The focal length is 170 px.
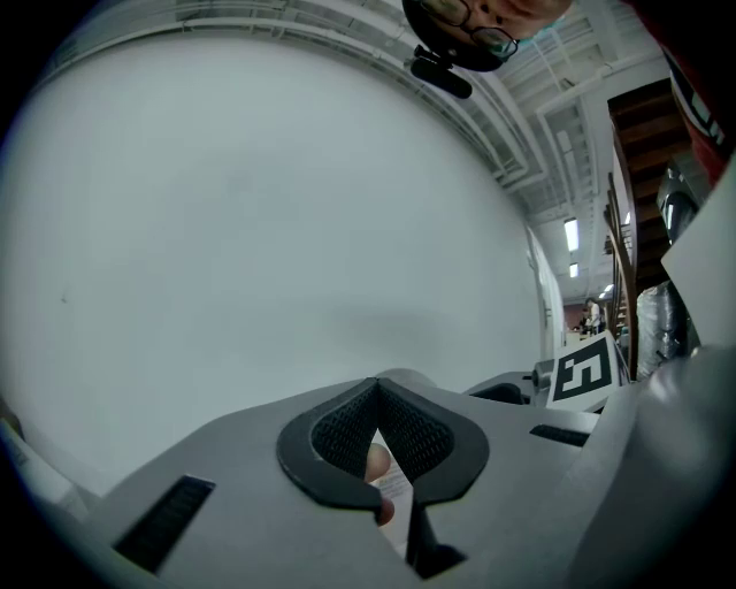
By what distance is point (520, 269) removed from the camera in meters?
1.071

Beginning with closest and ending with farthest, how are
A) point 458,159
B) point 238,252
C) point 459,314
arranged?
point 238,252
point 459,314
point 458,159

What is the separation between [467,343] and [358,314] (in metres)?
0.410

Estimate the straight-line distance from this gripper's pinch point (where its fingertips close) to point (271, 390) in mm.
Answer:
242

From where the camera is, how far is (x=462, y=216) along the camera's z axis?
0.681m

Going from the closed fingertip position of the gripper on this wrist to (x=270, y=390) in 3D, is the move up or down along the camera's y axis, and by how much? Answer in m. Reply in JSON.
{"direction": "down", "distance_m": 0.107}

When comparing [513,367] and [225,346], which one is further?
[513,367]

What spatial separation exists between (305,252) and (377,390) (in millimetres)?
289

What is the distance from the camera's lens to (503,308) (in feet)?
2.451

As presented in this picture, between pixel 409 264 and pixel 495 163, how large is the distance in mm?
1676

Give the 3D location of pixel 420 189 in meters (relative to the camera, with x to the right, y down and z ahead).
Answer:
(0.173, -0.368, 0.554)

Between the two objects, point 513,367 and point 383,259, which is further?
point 513,367

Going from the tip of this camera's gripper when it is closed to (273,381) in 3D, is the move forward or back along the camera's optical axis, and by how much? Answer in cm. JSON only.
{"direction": "forward", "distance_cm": 13.8}

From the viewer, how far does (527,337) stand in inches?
37.66

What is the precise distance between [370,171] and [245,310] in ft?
1.561

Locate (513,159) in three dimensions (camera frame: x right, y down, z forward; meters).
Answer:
(1.278, -1.206, 1.074)

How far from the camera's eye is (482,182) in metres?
0.996

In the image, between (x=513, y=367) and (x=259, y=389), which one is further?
(x=513, y=367)

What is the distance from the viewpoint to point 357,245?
37.9 cm

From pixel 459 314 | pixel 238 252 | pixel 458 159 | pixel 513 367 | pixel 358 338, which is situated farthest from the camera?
pixel 458 159

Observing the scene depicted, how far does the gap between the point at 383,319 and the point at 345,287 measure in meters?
0.109

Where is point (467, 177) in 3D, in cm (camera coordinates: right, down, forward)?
(57.0, -68.6, 85.0)

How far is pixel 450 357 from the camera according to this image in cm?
47.1

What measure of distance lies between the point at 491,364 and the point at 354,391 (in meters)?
0.763

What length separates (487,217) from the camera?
857 mm

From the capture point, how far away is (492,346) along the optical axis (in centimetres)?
63.0

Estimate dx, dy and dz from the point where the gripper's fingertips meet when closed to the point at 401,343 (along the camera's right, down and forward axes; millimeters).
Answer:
(62, 63, 280)
